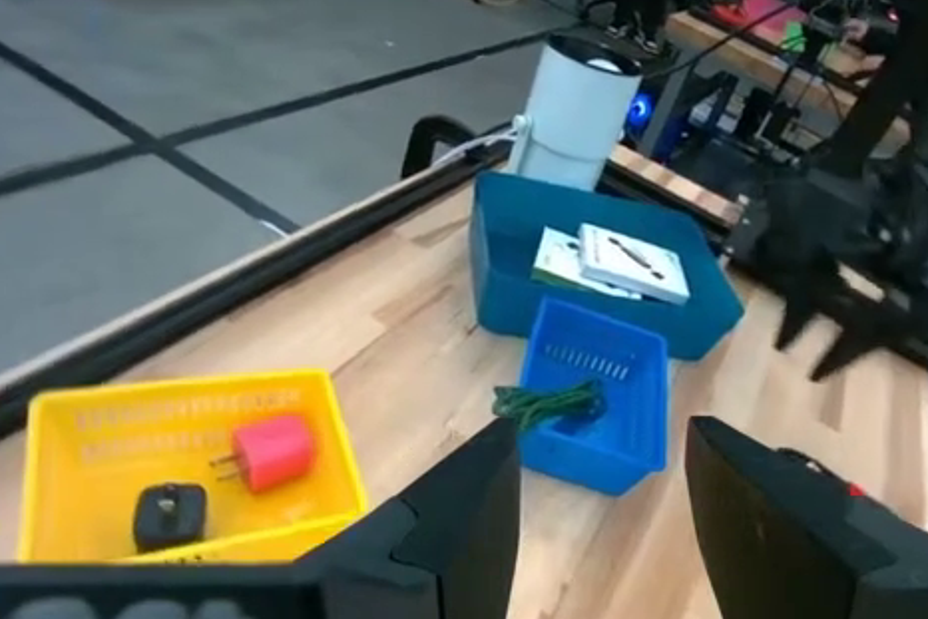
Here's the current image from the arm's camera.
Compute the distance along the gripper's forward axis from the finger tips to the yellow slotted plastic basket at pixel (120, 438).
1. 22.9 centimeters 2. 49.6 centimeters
1
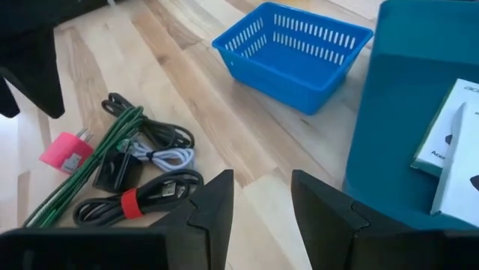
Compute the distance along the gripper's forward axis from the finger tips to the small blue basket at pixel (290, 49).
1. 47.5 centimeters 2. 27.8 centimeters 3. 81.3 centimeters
2
